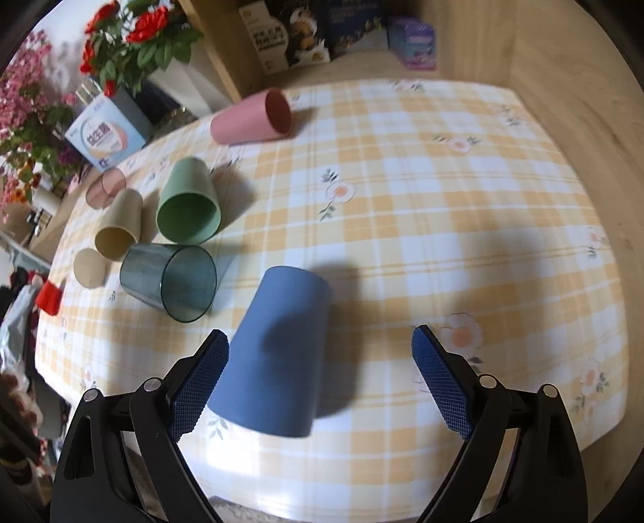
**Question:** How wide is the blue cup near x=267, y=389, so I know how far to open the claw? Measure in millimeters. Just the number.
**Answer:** 58

